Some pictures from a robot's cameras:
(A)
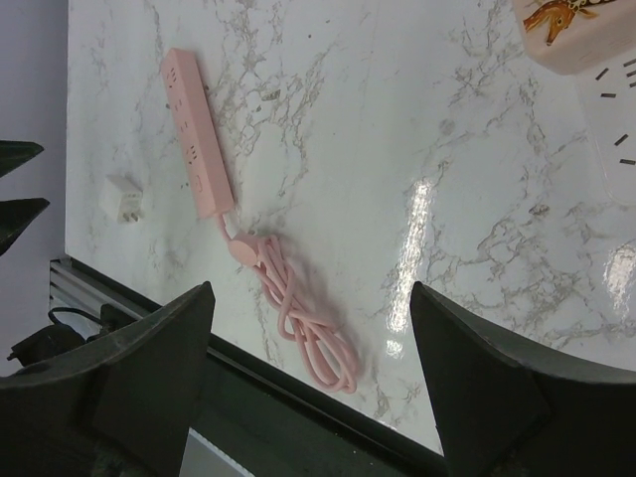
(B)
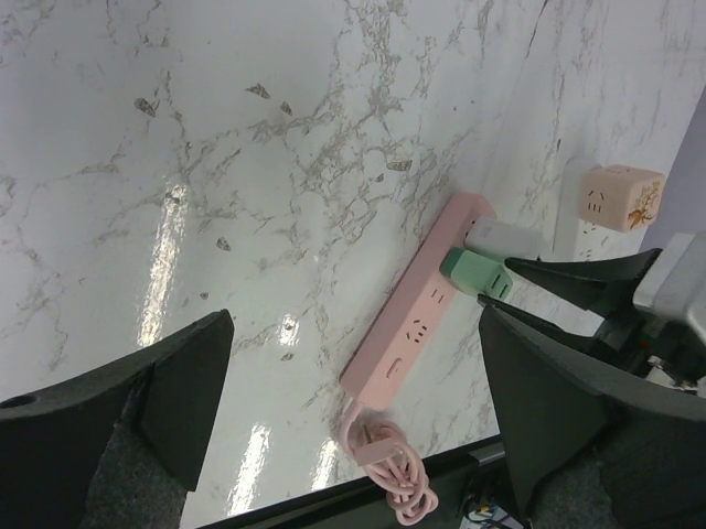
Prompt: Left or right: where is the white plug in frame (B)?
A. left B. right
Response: B

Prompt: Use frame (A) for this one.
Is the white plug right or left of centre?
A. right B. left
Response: B

